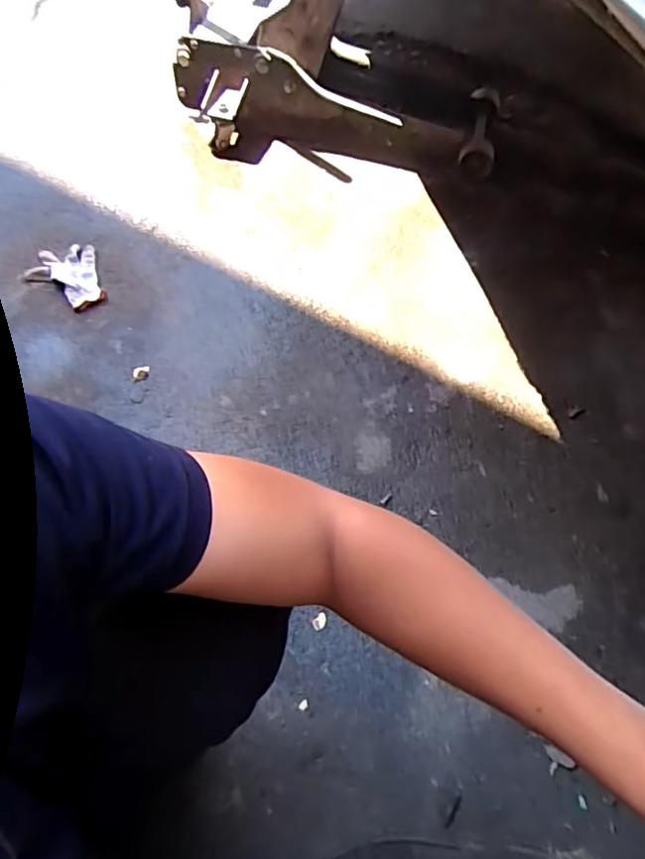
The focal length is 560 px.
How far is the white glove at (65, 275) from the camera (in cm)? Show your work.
Edges: (22, 278), (99, 278)
True size ~ 15.0 cm
Apparent size = 99 - 22 = 77 px
Depth = focal length * true size / apparent size = 560 * 15.0 / 77 = 109.1 cm
